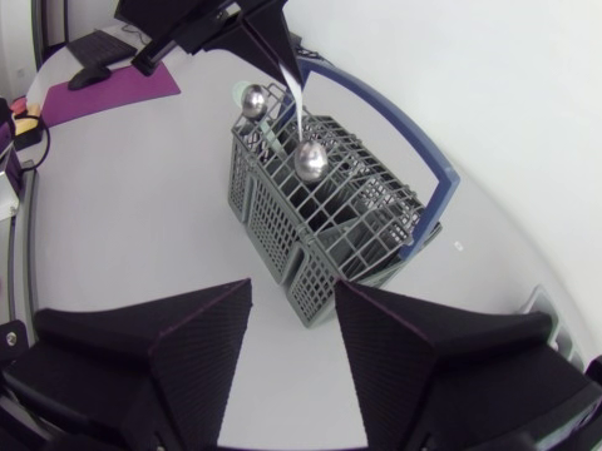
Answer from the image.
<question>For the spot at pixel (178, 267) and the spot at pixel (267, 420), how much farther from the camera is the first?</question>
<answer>Close to 8.0 centimeters.</answer>
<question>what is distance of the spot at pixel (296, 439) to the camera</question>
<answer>That's 22.3 centimeters.</answer>
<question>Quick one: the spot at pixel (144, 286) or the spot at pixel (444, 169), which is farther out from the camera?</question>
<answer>The spot at pixel (144, 286) is the more distant one.</answer>
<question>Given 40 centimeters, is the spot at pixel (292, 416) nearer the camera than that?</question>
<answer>yep</answer>
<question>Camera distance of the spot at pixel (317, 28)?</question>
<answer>It's 88.0 centimeters away.</answer>
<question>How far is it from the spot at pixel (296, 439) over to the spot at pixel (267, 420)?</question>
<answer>~3.5 centimeters</answer>
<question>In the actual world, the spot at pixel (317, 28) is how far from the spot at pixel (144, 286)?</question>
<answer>It's about 103.1 centimeters.</answer>
